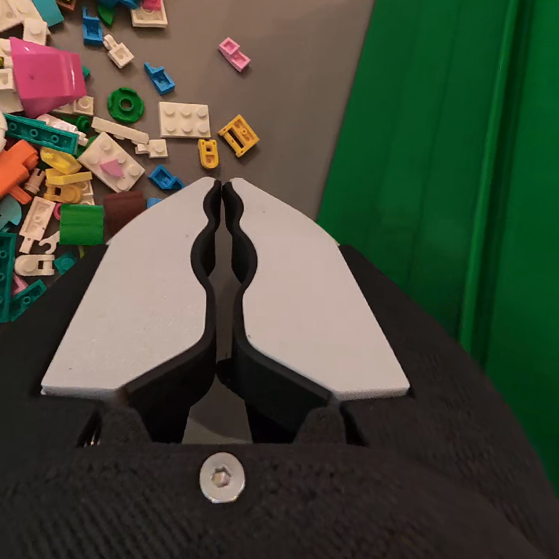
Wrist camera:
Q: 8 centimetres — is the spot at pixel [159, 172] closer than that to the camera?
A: no
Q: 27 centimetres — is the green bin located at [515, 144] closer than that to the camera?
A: yes
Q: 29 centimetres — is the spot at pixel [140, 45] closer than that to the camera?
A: yes
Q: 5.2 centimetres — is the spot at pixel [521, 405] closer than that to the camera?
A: no
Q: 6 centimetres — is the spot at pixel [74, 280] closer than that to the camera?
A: no
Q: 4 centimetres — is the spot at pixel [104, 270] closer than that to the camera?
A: no
